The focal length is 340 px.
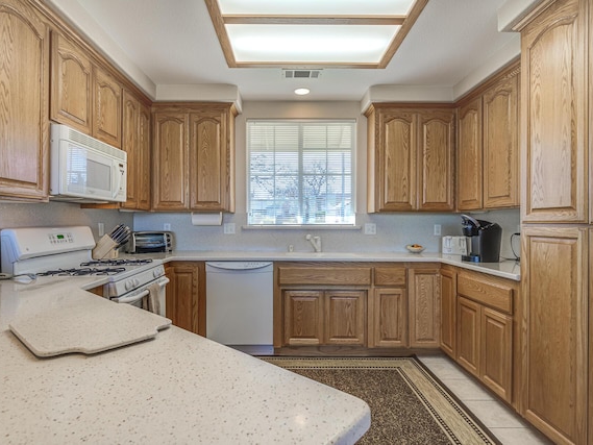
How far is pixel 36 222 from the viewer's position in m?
2.10

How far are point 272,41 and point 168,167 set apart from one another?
1495mm

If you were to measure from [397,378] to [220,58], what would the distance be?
109 inches

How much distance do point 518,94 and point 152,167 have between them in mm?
3029

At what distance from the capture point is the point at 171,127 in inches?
126

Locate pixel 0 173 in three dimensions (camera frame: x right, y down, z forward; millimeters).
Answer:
(-1344, -222, 1493)

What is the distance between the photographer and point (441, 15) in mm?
2079

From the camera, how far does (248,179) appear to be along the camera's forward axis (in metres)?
3.55

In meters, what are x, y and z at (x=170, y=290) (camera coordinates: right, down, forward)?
(-1.09, 0.58, 2.88)

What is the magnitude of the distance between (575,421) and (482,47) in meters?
2.34

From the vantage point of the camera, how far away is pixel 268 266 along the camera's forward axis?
116 inches

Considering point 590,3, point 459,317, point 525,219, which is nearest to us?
point 590,3

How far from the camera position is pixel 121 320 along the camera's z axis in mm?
948

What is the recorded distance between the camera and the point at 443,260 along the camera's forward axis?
9.50 ft

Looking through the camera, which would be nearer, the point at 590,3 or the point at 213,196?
the point at 590,3

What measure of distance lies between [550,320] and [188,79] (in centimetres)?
313

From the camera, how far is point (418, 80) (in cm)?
306

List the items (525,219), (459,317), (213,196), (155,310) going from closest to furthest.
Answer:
(525,219), (155,310), (459,317), (213,196)

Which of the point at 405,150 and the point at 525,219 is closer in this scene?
the point at 525,219

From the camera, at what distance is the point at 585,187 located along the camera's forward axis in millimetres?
1542

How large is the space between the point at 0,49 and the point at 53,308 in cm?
124

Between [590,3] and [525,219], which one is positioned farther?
[525,219]

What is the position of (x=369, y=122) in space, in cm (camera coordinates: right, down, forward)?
(73, -101, 345)
